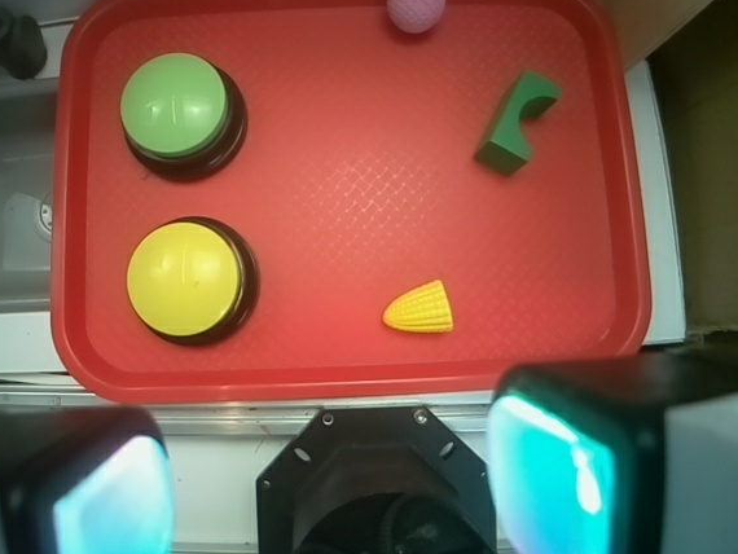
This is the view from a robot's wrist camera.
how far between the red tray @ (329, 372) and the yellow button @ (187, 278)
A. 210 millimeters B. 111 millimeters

B

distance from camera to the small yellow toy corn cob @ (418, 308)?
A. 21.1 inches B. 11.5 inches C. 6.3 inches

B

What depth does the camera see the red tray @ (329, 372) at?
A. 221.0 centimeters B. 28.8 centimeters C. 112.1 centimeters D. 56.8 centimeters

B

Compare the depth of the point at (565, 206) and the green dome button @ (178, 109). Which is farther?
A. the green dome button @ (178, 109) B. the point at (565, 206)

B

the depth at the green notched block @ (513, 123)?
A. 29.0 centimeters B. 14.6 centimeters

A

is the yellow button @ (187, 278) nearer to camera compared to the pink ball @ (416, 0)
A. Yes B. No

A

